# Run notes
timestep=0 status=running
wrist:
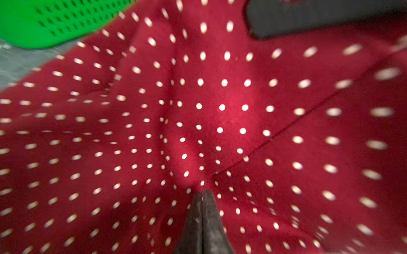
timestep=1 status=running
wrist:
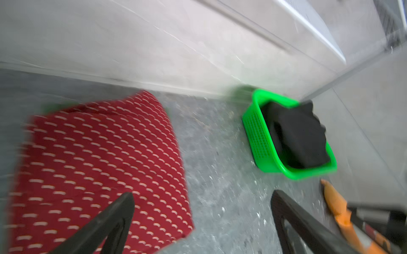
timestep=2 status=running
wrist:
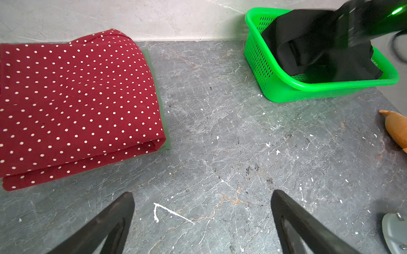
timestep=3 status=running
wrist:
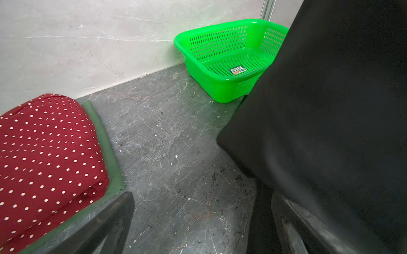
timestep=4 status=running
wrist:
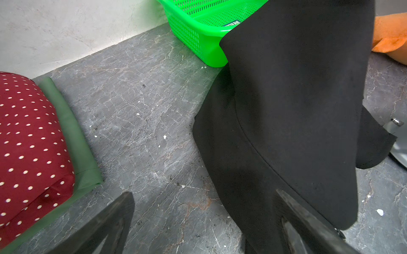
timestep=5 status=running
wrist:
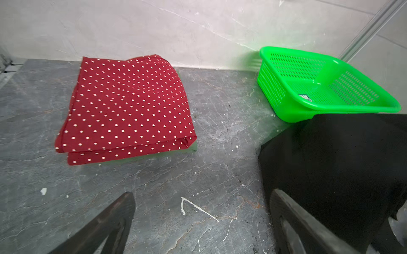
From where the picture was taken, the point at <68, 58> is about 399 mm away.
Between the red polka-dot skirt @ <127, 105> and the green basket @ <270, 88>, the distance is 374 mm.
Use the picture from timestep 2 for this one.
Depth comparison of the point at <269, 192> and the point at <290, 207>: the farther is the point at <269, 192>.
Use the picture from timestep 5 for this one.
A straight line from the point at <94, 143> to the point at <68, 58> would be 348 mm long.
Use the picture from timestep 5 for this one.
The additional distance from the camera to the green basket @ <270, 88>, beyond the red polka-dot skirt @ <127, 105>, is 171 mm.
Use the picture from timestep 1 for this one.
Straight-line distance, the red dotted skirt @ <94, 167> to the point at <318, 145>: 619 mm.
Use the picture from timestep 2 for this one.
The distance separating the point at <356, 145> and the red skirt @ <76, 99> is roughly 581 mm.
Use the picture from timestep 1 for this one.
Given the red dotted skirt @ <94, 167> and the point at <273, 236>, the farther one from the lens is the point at <273, 236>.
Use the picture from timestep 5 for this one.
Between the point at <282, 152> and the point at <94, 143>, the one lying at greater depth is the point at <282, 152>.
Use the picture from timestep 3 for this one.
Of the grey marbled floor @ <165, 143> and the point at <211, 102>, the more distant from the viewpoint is the point at <211, 102>.
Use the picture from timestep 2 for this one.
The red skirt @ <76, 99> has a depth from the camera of 202 mm.
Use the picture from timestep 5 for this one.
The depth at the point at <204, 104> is 391 mm.
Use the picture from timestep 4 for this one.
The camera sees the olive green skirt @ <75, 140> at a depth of 212 mm.
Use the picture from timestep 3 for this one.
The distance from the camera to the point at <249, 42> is 551 mm.
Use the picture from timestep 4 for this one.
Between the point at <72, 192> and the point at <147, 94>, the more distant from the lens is the point at <147, 94>.
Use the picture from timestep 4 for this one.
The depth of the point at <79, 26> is 321 mm.
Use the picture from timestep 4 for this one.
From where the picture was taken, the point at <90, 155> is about 208 mm away.
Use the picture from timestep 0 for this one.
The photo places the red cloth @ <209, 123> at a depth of 99 mm.
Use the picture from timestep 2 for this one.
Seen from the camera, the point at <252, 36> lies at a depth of 365 mm.
